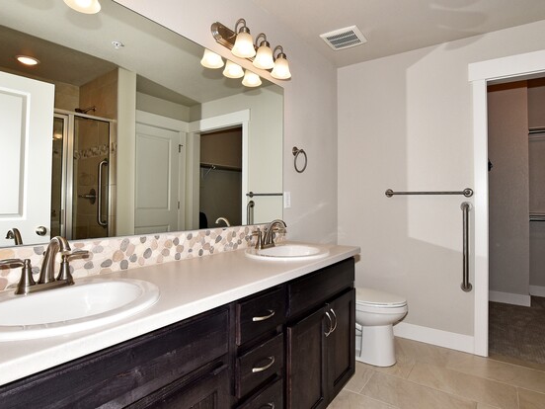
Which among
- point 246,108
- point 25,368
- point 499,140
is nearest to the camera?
point 25,368

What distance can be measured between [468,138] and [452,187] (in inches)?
14.7

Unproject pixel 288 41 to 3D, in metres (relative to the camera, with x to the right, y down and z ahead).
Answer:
(0.12, -1.16, 2.36)

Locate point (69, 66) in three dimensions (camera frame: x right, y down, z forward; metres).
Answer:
(-0.74, -0.51, 1.24)

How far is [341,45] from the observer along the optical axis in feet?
8.52

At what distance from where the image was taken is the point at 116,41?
1400 millimetres

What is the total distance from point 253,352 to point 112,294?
0.52 meters

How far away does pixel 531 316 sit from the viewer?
3.11 meters

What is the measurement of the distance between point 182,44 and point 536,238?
4225 millimetres

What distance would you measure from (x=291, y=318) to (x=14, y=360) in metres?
0.99

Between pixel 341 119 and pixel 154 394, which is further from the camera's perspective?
pixel 341 119

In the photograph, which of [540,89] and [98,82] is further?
[540,89]

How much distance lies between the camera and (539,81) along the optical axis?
3.52m

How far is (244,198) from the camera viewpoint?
2.06 m

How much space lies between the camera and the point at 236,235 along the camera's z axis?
1968 mm

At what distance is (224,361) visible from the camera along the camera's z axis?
1.07 metres

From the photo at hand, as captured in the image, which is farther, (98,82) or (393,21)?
(393,21)

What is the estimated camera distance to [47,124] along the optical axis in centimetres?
117

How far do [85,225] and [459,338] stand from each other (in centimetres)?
261

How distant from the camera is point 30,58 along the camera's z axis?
1.14m

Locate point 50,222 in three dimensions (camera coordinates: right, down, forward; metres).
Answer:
(-0.78, 0.06, 1.19)

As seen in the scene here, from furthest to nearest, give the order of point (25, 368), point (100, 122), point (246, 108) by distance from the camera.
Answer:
point (246, 108) > point (100, 122) > point (25, 368)

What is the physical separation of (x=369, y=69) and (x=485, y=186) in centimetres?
136
